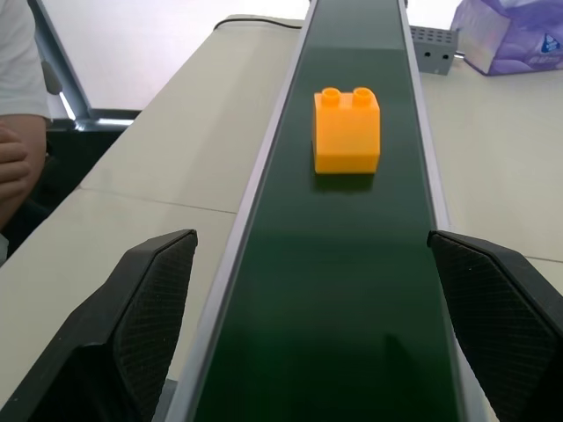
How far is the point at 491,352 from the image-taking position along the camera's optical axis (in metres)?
0.07

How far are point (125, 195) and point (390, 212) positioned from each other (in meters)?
0.21

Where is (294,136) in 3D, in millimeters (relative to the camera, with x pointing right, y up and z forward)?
(7, 42, 192)

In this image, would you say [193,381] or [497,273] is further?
[193,381]

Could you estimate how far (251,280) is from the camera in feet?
0.43

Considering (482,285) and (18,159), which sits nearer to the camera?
(482,285)

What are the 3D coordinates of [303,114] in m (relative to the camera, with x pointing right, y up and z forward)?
(0.014, 0.058, 0.206)

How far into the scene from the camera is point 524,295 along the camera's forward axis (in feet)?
0.21

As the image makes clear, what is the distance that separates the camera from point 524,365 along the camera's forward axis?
62mm

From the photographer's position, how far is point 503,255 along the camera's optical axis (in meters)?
0.07

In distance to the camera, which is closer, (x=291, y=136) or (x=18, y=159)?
(x=291, y=136)

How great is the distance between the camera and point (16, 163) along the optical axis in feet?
1.45

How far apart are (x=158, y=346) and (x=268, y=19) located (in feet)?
1.81

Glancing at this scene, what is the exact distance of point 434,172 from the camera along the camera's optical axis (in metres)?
0.17

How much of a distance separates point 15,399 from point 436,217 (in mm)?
146

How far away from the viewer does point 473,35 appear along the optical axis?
39.8cm

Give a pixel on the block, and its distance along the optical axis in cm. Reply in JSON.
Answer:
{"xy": [346, 131], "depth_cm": 16.2}

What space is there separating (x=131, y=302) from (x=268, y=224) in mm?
91
